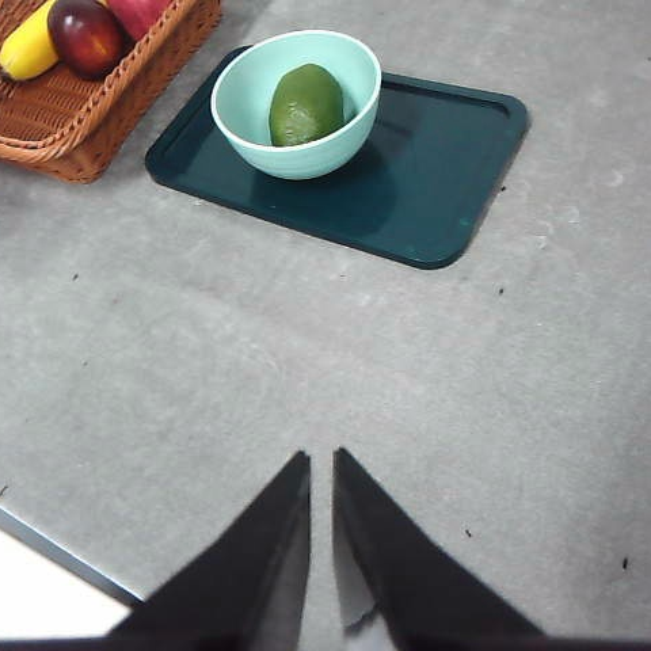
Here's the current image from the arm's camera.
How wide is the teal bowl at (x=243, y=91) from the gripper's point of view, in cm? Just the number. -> 11.4
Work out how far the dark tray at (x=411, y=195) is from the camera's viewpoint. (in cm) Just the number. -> 43.7
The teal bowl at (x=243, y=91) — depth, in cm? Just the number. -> 45.6
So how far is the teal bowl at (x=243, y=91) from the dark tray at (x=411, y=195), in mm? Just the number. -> 148
